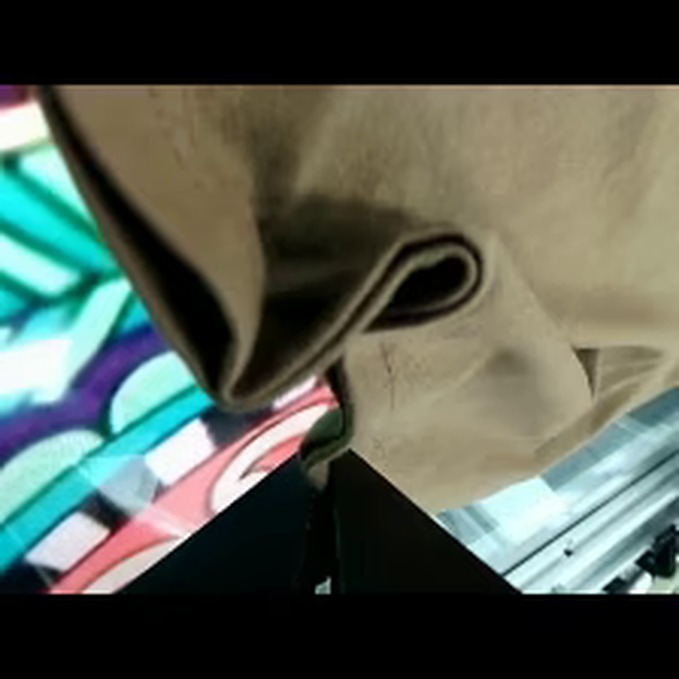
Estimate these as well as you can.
Depth of the surface at (465, 568) from the viewer?
Options: 5.3 cm | 10.5 cm | 1.3 cm | 2.6 cm
Answer: 10.5 cm
what's the real distance the surface at (416, 544) to the surface at (465, 568)
In cm, please.
Answer: 0.9 cm
Find the distance between the surface at (416, 544) and the camera.
Options: 11.1 cm | 18.1 cm
Answer: 11.1 cm
